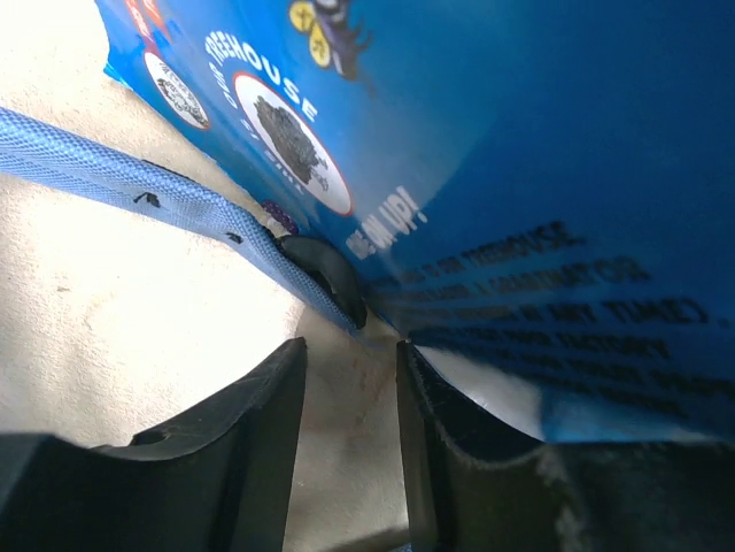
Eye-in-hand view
camera range to pixel (580, 468)	3.2 cm
range to pixel (392, 313)	13.5 cm
pixel (443, 446)/pixel (43, 296) farther from lens	pixel (43, 296)
pixel (202, 170) range from camera	14.2 cm
pixel (43, 296) / pixel (392, 313) distance	11.6 cm
range pixel (142, 382) to pixel (202, 170)	7.4 cm
pixel (142, 63) depth	12.8 cm
